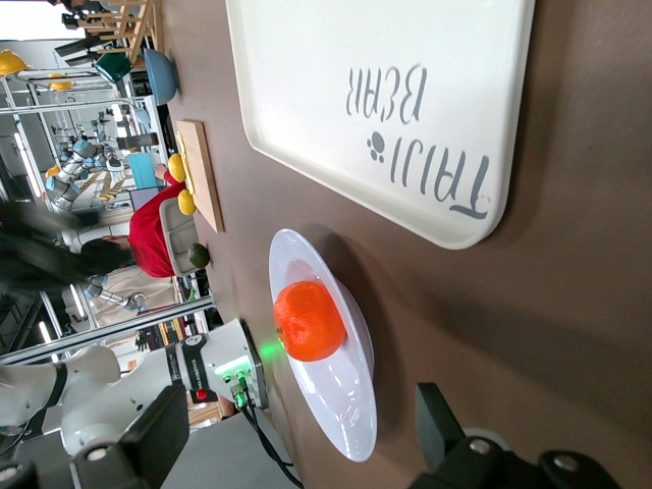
Question: If the jaws kept going straight ahead, would they pass within 0.018 metres of the orange at (311,330)? Return a boolean.
Answer: false

Question: Is it a move to the right to line the TCP up with the plate at (336,386)? Return a boolean.
Answer: true

Question: What's the approach-axis offset to the orange at (311,330) from the fingertips?
Answer: Approximately 0.171 metres.

Question: Range to the plate at (336,386)?
Answer: Its depth is about 0.399 metres.

